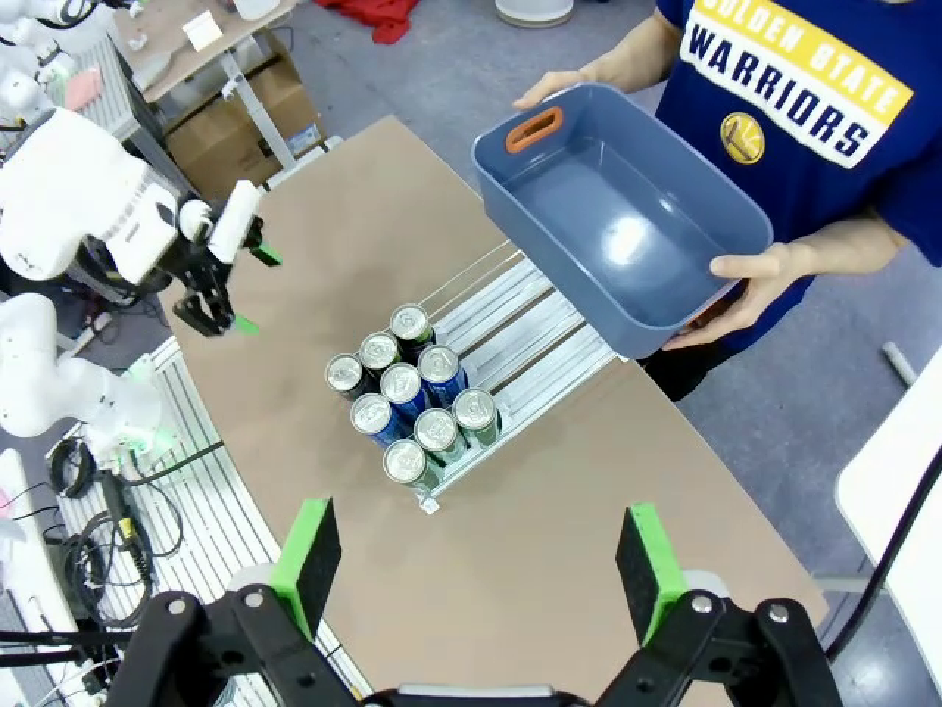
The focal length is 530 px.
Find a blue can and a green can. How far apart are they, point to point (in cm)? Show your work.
Blue can: pixel (443, 374), depth ≈ 64.8 cm
Green can: pixel (476, 411), depth ≈ 63.0 cm
Difference across the image ≈ 5.9 cm
Depth difference = 64.8 - 63.0 = 1.8 cm
Total distance = sqrt(difference across the image^2 + depth difference^2) = sqrt(5.9^2 + 1.8^2) = 6.2 cm
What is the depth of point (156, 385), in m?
1.009
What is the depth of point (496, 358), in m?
0.791
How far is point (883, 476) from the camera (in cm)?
66.4
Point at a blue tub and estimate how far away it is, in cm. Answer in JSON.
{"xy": [623, 214], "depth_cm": 57.9}
